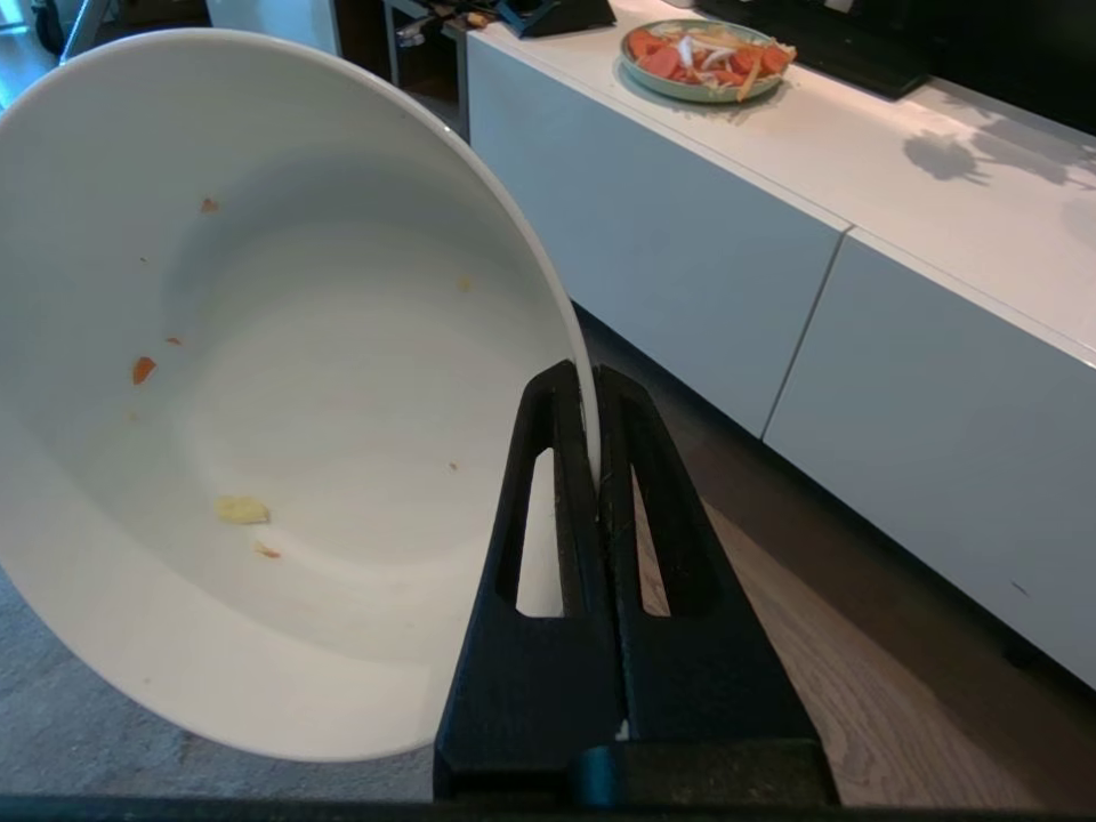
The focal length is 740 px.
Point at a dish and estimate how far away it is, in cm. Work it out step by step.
Position in the image: (703, 61)
Opposite edges: (623, 51), (785, 71)
Apparent size = √((785 - 623)² + (71 - 51)²) = 163 px
Physical size ≈ 18.5 cm
Distance from the camera = focal length · physical size / apparent size = 740 · 18.5 / 163 = 84.0 cm
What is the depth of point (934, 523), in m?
0.745
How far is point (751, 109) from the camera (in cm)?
82.5
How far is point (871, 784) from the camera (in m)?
0.742
